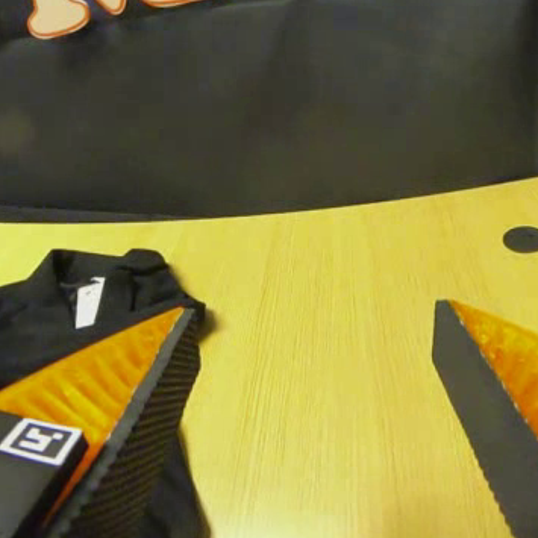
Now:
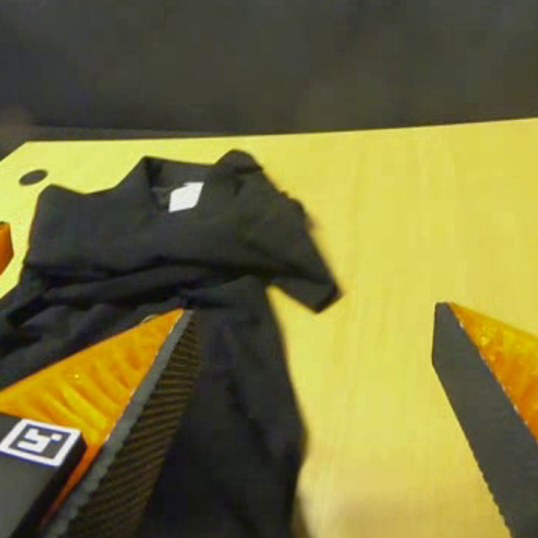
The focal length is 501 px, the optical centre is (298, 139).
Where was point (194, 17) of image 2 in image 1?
[98, 97]
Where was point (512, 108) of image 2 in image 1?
[435, 179]
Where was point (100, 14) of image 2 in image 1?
[10, 91]
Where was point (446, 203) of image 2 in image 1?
[355, 308]
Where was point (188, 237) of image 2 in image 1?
hidden
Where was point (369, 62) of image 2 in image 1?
[279, 140]
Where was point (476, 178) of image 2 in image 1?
[389, 274]
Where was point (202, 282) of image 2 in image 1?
hidden
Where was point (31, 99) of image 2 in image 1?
out of view
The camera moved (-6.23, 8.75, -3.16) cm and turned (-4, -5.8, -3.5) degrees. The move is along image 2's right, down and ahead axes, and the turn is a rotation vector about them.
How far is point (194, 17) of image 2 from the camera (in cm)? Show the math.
Match in image 1: (98, 97)
Lens distortion: too large to triangulate
Estimated depth ≈ 82.3 cm
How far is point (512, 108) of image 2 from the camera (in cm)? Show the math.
Match in image 1: (435, 179)
Lens distortion: too large to triangulate
Estimated depth ≈ 73.9 cm
